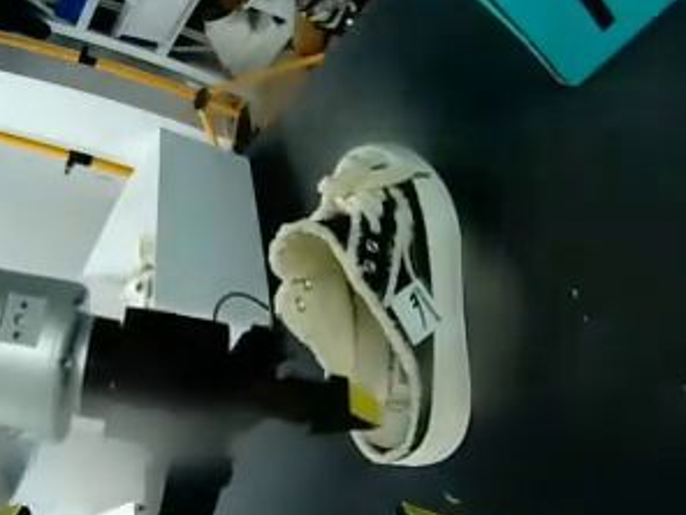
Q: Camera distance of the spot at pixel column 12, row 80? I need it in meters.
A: ~1.766 m
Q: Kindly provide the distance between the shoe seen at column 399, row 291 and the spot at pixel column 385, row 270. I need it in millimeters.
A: ~16 mm
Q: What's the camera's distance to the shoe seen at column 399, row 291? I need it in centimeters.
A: ~31.4 cm
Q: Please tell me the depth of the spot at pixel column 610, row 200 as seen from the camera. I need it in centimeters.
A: ~27.7 cm
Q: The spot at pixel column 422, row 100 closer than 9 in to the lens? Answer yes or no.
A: no
